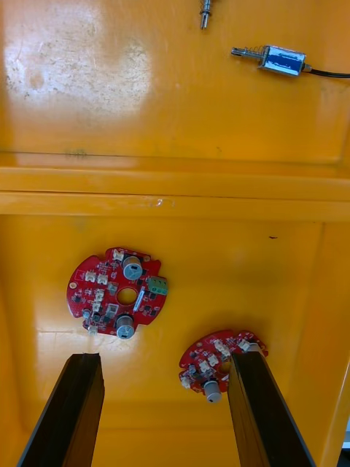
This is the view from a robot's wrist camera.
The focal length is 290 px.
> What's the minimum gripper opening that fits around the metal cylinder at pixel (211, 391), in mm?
16 mm.
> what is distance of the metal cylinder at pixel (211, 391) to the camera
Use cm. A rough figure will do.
29 cm.
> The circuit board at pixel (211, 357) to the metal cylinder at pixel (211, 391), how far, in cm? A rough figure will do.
4 cm.
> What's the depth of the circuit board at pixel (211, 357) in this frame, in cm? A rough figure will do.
29 cm.
